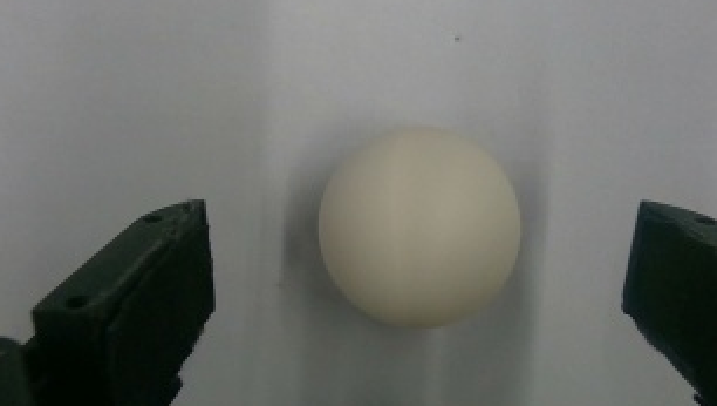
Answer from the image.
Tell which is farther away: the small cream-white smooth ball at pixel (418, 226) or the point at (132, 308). It's the small cream-white smooth ball at pixel (418, 226).
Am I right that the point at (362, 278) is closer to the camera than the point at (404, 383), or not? Yep.
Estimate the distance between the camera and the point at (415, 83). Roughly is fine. 12 cm, roughly.
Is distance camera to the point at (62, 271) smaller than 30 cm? Yep.
